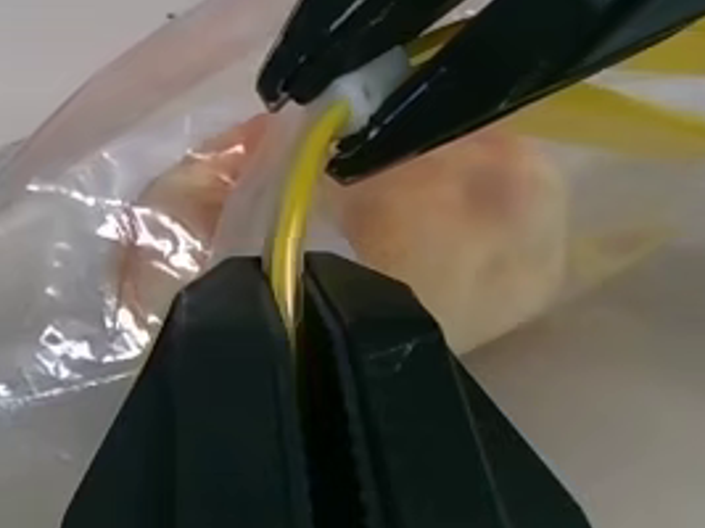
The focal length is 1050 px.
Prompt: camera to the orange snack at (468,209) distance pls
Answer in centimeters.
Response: 15.2

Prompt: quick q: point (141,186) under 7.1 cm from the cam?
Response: Nope.

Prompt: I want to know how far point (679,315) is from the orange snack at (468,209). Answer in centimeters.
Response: 9.0

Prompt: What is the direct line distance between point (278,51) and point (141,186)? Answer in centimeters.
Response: 4.1

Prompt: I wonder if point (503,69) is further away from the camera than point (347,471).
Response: Yep.

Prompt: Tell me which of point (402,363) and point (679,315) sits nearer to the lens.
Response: point (402,363)

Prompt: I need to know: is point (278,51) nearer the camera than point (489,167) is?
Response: Yep.

